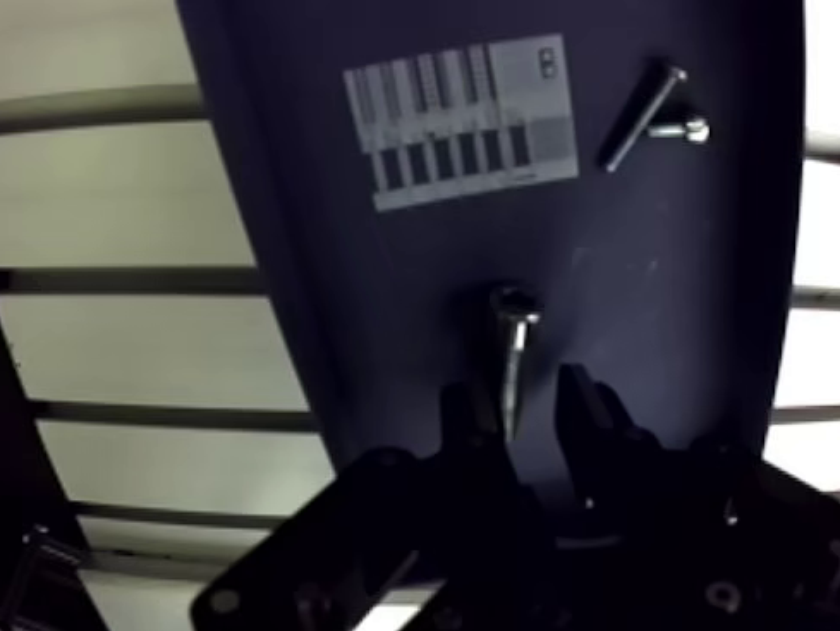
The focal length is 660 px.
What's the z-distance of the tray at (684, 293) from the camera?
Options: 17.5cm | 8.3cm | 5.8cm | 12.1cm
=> 17.5cm
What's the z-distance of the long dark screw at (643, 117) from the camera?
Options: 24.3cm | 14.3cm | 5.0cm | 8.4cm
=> 14.3cm
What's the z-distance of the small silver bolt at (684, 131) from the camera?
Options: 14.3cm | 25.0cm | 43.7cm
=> 14.3cm
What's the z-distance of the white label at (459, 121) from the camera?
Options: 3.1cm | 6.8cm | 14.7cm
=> 14.7cm
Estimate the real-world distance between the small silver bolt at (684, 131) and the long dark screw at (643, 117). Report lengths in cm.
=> 1.1cm
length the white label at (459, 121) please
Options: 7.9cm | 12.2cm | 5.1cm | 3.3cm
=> 5.1cm
